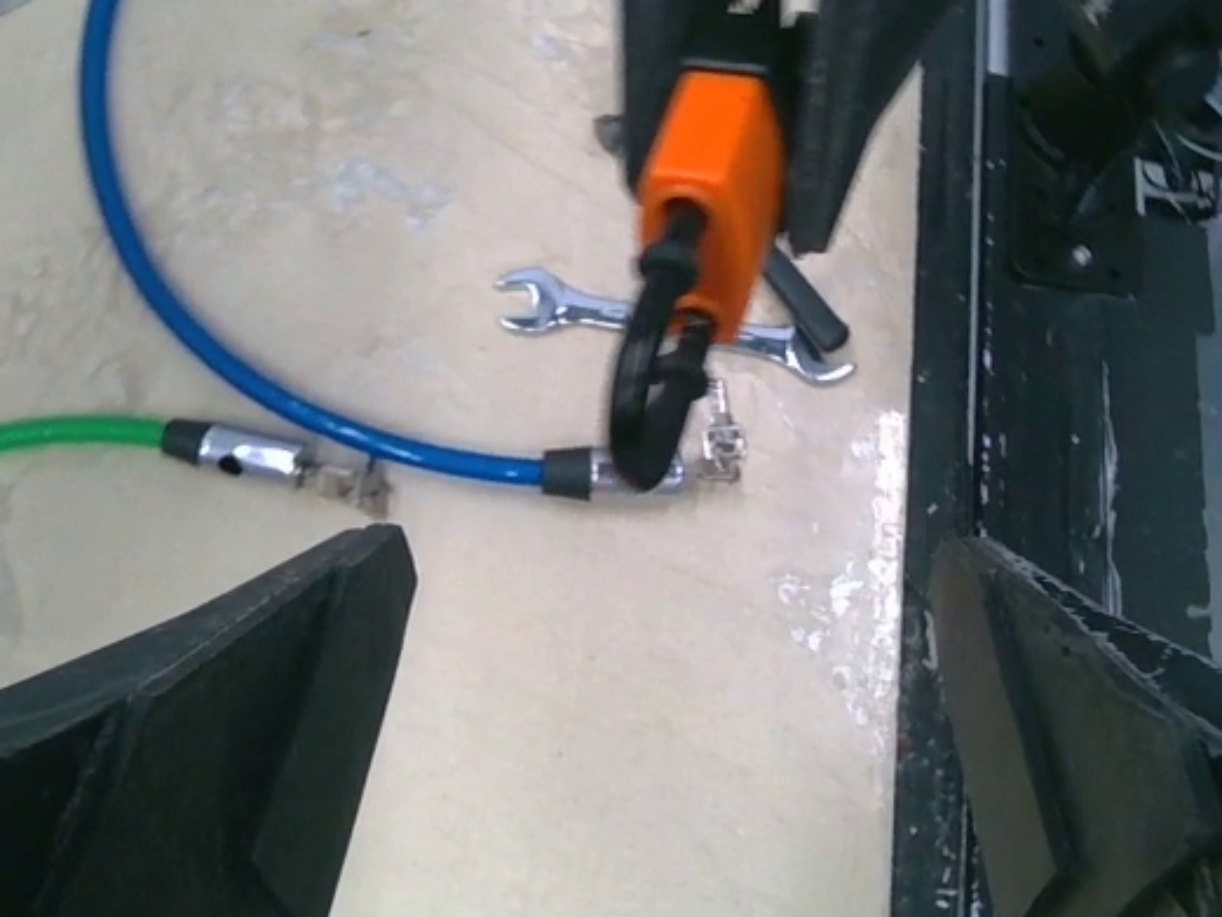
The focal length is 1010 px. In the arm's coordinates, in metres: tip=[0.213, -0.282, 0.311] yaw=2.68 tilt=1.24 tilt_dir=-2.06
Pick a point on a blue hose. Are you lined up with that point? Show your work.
Blue hose: at (364, 437)
Spot straight below the gripper: (630, 722)
Error right in the picture ≈ -0.119 m
Error up in the picture ≈ 0.113 m
Picture right, in the arm's axes = (cos(yaw), sin(yaw)) = (cos(2.68), sin(2.68)) = (-0.895, 0.445)
Picture up, in the arm's axes = (-sin(yaw), cos(yaw)) = (-0.445, -0.895)
Move = error right * picture right + error up * picture up = -0.119 * (-0.895, 0.445) + 0.113 * (-0.445, -0.895) = (0.056, -0.154) m
Goal = tip + move = (0.213, -0.282) + (0.056, -0.154) = (0.269, -0.436) m
Length of the move = sqrt(0.056^2 + (-0.154)^2) = 0.164 m
Lined up (within 0.02 m)? 0.164 >= 0.02, so no
